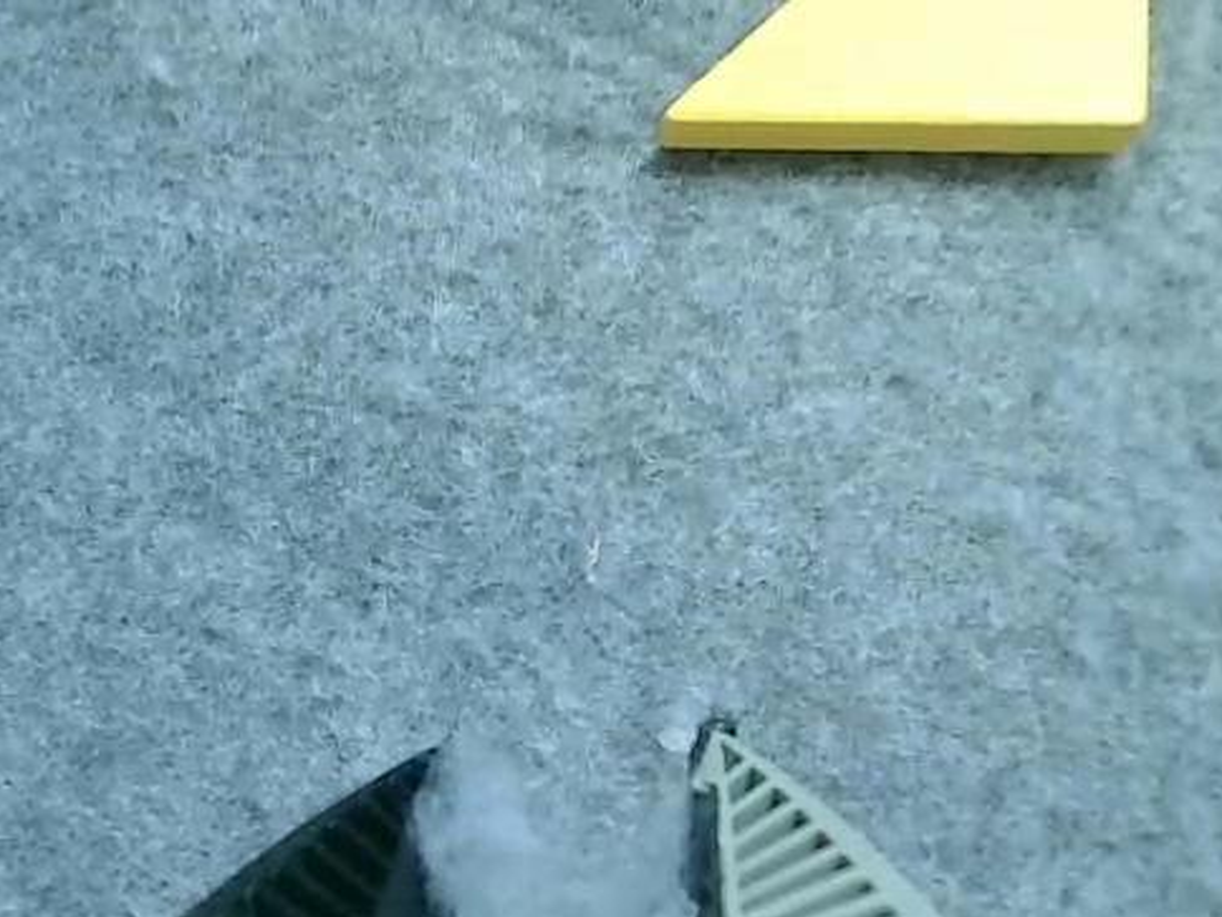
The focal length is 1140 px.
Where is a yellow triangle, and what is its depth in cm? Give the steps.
Pixel: (927, 77)
Edges: (700, 78), (1150, 78)
Span in the image = 1150 − 700 = 450 px
Real span ≈ 6.2 cm
Distance = focal length × real span ÷ span in the image = 1140 × 6.2 ÷ 450 = 15.7 cm
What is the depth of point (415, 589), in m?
0.173
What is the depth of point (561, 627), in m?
0.170
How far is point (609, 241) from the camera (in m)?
0.175
